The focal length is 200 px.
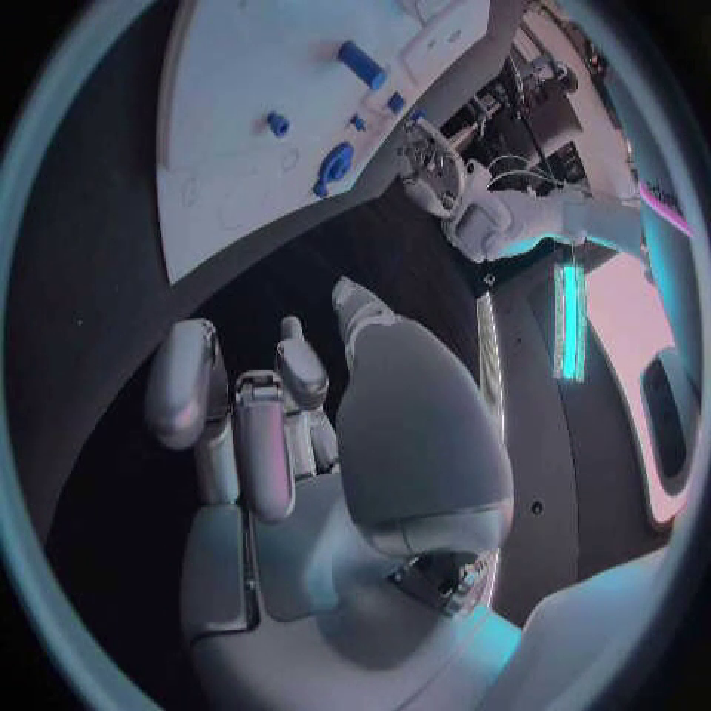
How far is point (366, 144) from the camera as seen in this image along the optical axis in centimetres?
26.9

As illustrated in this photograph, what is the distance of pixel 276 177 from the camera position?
6.97 inches

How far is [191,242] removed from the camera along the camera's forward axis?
140 millimetres

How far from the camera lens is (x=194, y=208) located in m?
0.116

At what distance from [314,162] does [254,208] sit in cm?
9.4

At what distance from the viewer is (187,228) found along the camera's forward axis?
0.124 meters

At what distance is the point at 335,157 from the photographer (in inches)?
8.74

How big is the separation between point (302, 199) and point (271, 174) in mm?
110

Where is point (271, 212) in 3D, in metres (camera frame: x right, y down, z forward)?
(-0.105, -0.154, 0.229)

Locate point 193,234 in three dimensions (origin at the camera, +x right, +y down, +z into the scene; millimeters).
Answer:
(-142, -88, 135)

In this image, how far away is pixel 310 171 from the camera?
0.220 m

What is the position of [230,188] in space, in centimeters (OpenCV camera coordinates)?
(-10.8, -12.0, 13.6)

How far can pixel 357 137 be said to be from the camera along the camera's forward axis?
0.229 metres

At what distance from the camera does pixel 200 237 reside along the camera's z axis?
14.7 centimetres
